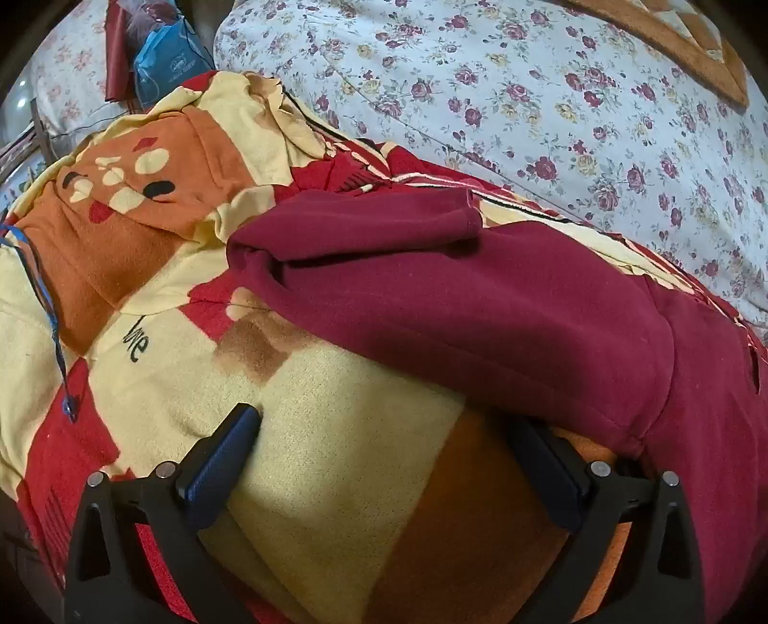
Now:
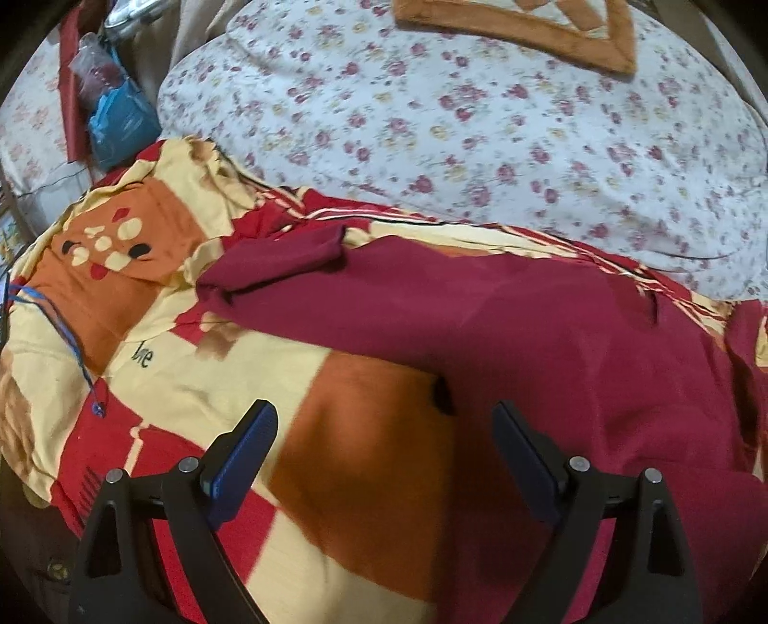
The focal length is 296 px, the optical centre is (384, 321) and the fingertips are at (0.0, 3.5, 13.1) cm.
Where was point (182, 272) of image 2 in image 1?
[212, 222]
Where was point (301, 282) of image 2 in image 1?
[412, 265]
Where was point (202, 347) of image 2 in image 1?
[225, 348]
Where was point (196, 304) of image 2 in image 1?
[224, 273]
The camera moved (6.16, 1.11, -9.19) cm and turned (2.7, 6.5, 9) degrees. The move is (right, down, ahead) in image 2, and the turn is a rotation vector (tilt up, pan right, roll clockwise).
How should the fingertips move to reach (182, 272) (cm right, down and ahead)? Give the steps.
In image 1: (212, 222)
Lens distortion: too large to triangulate
Estimated depth ≈ 26.1 cm
Right of the camera ≈ -21.8 cm
Down from the camera ≈ -5.3 cm
Offset = (right, down, depth) - fingertips = (-21.8, -5.3, 26.1) - (0.0, 3.5, 13.1) = (-21.8, -8.8, 13.0) cm
Is that point where the fingertips would close? no
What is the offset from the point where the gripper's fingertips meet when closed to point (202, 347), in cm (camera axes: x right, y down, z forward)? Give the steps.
In image 1: (225, 348)
Lens distortion: noticeable, but triangulation still works here
Corrected for the turn = (225, 348) rotated by (-2.7, -6.5, -9) degrees = (185, 394)
Shift in y = 394 - 347 = 47 px
Pixels from centre = 394 - 321 = 73 px
Depth = (focal length · move down - pixels from centre · move ahead) / shift = (296 · 1.11 - 73 · (-9.19)) / 47 = (328.56 - (-670.87)) / 47 = 999.43 / 47 = 21.3 cm
Right of the camera ≈ -15.2 cm
Down from the camera ≈ 2.2 cm
Offset = (right, down, depth) - fingertips = (-15.2, 2.2, 21.3) - (0.0, 3.5, 13.1) = (-15.2, -1.3, 8.2) cm
Is that point where the fingertips would close? no
